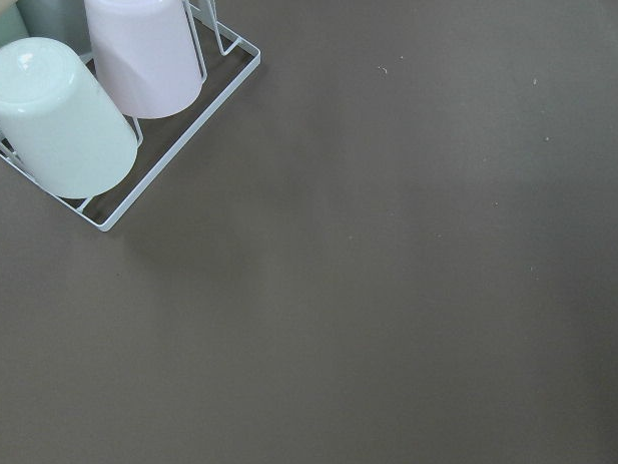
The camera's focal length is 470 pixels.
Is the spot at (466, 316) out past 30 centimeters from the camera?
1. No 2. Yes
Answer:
2.
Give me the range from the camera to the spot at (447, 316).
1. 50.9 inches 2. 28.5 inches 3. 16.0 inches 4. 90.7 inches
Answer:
3.
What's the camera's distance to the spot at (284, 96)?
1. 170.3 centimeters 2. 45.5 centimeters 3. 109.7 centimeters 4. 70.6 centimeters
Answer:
2.
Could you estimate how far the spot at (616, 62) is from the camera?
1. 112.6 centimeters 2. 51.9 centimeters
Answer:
2.
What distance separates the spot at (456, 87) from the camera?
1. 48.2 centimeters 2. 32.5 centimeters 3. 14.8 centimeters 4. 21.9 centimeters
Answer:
1.
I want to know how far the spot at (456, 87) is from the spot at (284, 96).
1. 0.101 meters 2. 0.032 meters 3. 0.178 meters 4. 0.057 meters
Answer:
3.
